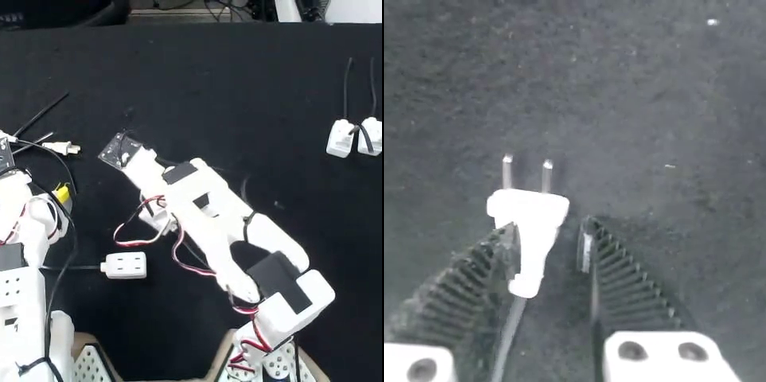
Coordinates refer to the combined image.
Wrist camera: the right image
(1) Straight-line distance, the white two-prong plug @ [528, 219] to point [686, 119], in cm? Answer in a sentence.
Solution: The straight-line distance between the white two-prong plug @ [528, 219] and point [686, 119] is 6.0 cm.
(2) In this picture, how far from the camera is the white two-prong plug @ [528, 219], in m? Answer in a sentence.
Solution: In camera coordinates, the white two-prong plug @ [528, 219] has a depth of 0.113 m.
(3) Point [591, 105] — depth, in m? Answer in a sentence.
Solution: Point [591, 105] lies at roughly 0.113 m from the camera.
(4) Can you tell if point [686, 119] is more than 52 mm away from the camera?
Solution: Yes.
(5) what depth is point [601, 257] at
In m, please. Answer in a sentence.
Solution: Point [601, 257] sits 0.106 m from the camera.
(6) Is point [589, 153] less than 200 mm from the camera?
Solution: Yes.
